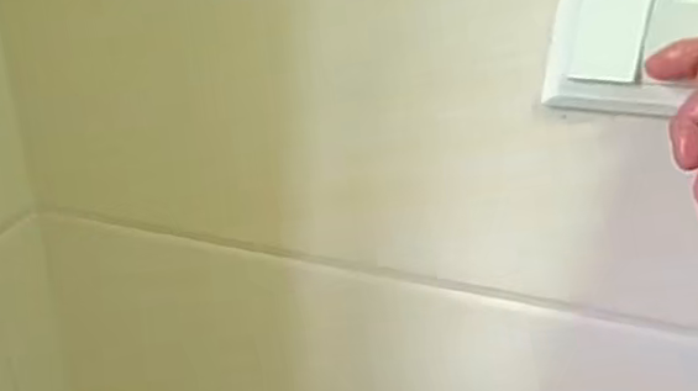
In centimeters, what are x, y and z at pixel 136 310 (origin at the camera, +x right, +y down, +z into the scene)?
(-23.2, 12.5, 71.9)

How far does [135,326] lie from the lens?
0.726 m

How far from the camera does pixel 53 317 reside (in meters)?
0.650

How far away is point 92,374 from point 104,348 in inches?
1.20

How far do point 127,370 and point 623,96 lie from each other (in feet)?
1.829

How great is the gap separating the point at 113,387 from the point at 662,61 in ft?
1.960

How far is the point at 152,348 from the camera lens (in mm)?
749

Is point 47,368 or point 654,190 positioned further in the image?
point 47,368

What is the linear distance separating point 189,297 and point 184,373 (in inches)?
3.82

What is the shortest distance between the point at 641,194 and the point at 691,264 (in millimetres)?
53

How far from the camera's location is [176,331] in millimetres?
762

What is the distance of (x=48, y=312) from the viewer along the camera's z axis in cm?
64.5

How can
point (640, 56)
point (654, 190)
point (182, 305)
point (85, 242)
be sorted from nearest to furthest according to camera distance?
point (640, 56)
point (654, 190)
point (85, 242)
point (182, 305)

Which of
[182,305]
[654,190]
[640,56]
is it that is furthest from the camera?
[182,305]

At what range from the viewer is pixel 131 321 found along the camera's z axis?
0.721 metres

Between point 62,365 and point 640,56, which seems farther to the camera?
point 62,365

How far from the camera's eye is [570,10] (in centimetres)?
41.4

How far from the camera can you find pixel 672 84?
0.411 m

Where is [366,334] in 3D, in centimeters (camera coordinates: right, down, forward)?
(1.0, 12.2, 61.2)

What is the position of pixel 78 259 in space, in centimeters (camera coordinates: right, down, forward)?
(-27.0, 6.4, 65.1)

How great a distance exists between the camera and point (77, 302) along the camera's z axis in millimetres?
668

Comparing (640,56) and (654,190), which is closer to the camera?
(640,56)

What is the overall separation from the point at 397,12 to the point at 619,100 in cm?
15.0
